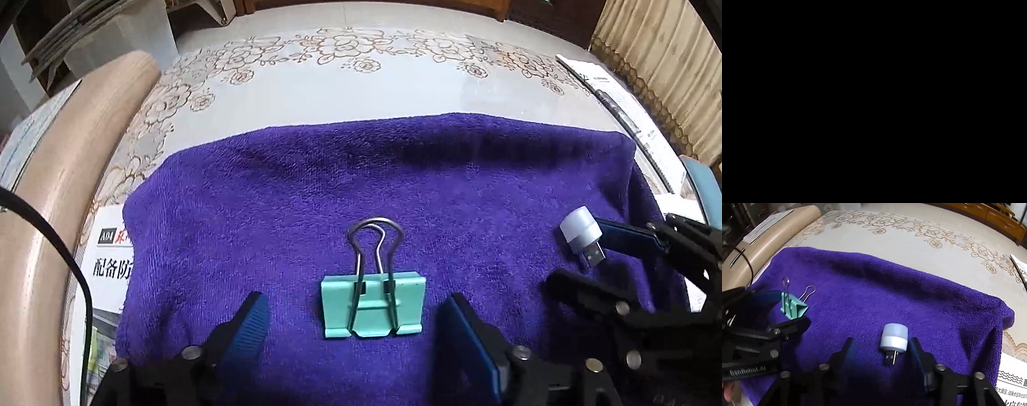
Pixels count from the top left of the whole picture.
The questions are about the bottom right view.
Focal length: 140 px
Estimate the real-world distance between the USB lamp @ (x=894, y=339) and the binder clip @ (x=793, y=307). I need it in mm. No need to be exact. Don't use digits.
=> one hundred nineteen millimetres
Give me the depth of the binder clip @ (x=793, y=307). I need it in mm. No need to be exact. Don't use digits.
=> one hundred thirty-five millimetres
between the towel @ (x=901, y=292) and the USB lamp @ (x=894, y=339) which is further from camera
=> the towel
Please work out how wide the USB lamp @ (x=894, y=339) is. I need it in mm. No need to be exact. Don't use digits.
=> twenty-three millimetres
